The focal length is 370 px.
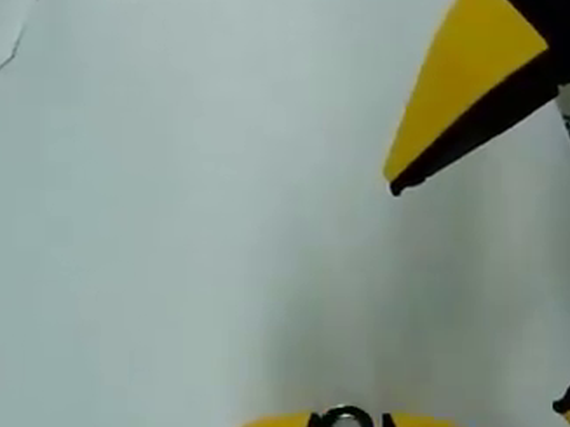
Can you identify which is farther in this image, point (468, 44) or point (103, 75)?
point (103, 75)

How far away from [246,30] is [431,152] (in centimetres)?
13.5

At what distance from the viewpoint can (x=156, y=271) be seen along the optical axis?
14.5 centimetres

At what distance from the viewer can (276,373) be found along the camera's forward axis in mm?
127

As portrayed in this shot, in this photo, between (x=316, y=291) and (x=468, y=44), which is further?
(x=316, y=291)

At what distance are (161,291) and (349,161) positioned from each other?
9.2 cm

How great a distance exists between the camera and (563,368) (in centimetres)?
10.8

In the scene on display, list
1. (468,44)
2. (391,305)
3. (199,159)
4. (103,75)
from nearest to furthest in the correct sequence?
1. (468,44)
2. (391,305)
3. (199,159)
4. (103,75)

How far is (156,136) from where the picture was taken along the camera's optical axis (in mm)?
162

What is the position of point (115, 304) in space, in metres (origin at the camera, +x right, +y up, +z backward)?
(-0.074, -0.037, -0.144)

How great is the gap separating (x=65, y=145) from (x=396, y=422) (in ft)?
0.648

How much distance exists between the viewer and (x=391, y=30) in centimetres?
15.9

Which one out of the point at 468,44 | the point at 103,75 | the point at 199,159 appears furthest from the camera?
the point at 103,75

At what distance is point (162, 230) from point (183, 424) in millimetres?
79

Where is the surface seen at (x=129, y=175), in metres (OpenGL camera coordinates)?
(-0.072, 0.019, -0.159)

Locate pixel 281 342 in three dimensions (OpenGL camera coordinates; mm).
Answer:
(-2, -47, -130)

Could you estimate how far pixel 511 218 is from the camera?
0.419 ft

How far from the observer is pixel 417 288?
0.417 feet

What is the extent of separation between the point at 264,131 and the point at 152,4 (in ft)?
0.415

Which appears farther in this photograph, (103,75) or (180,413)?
(103,75)

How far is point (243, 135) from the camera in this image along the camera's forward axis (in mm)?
154

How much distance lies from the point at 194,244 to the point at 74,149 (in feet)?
0.304

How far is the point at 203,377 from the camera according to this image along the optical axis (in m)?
0.131
